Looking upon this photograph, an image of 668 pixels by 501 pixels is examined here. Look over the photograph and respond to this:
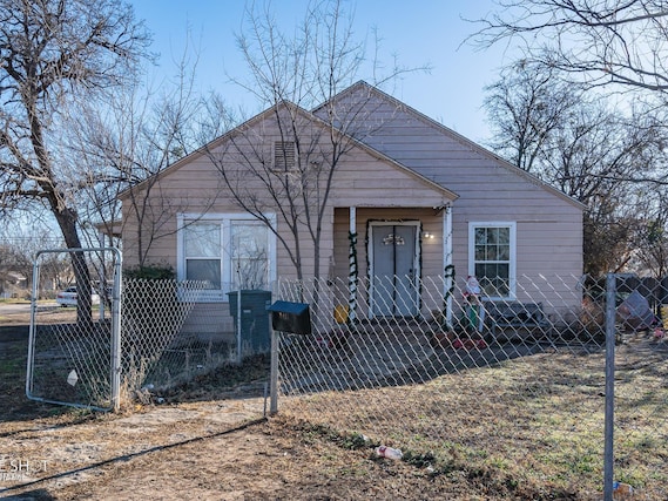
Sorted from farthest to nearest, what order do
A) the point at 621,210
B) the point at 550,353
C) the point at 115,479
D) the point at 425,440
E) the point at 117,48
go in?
the point at 621,210 → the point at 117,48 → the point at 550,353 → the point at 425,440 → the point at 115,479

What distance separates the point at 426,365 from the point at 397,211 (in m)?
4.81

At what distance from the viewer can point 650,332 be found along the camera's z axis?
13250mm

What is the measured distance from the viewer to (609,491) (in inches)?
120

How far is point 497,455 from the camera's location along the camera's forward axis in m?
4.20

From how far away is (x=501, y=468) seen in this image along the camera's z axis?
12.7 ft

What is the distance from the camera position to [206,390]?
6.67 meters

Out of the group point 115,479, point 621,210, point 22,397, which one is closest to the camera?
point 115,479

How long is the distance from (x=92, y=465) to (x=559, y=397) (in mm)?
5096

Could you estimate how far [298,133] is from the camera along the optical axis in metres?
10.8

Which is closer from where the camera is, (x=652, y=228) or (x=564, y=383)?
(x=564, y=383)

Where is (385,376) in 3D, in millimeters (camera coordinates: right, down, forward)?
(747, 1819, 7801)

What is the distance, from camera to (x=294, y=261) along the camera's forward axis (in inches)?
412

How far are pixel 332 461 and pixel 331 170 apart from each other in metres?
6.77

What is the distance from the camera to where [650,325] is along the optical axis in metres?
13.4

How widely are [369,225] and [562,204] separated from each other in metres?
4.53

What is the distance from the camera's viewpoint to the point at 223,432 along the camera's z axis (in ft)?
16.0

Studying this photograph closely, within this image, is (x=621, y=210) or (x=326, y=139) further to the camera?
(x=621, y=210)

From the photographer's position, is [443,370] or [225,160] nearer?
[443,370]

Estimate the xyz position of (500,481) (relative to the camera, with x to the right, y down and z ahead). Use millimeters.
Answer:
(1125, 1561, 3644)

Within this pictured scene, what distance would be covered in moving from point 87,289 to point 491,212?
8931mm

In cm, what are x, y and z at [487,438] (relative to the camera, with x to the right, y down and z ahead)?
(134, 163, 469)

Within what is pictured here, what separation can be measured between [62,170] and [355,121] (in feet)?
20.3
